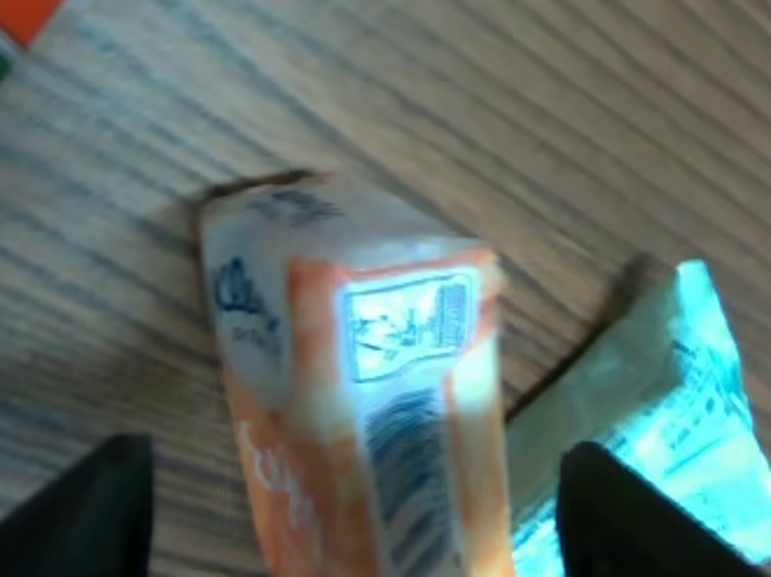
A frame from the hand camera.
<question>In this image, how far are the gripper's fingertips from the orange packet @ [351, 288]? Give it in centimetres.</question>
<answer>Something like 2.7cm.</answer>
